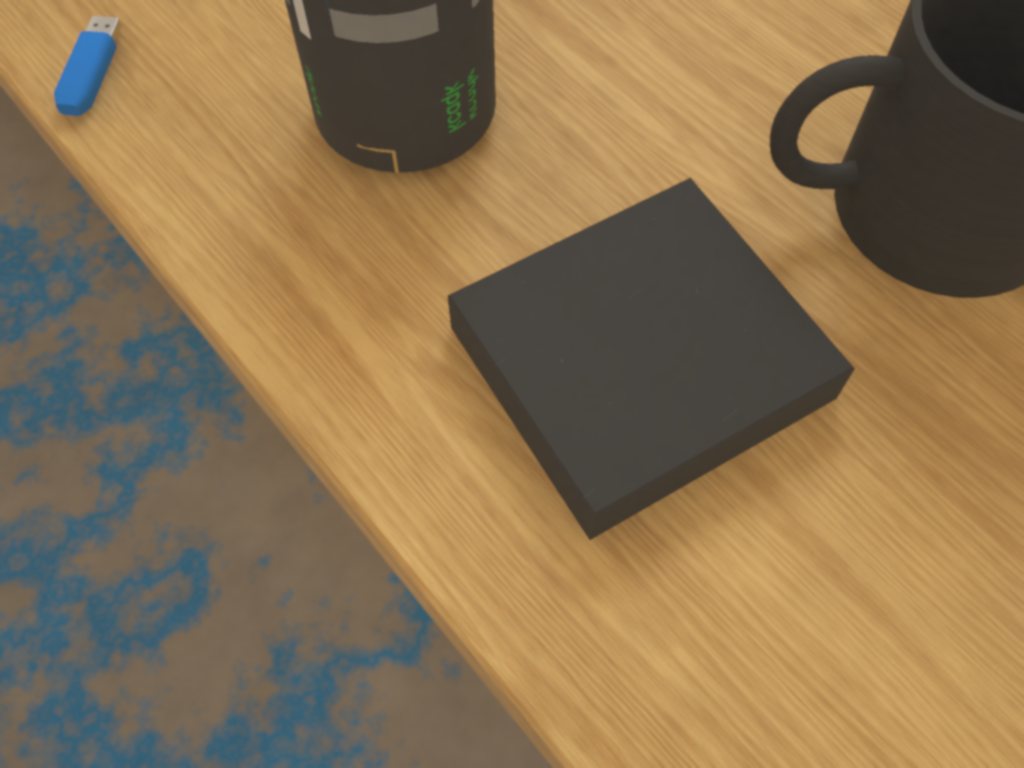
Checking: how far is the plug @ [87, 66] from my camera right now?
0.423 meters
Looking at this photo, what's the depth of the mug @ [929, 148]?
0.330 meters
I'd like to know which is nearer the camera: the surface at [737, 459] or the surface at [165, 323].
the surface at [737, 459]
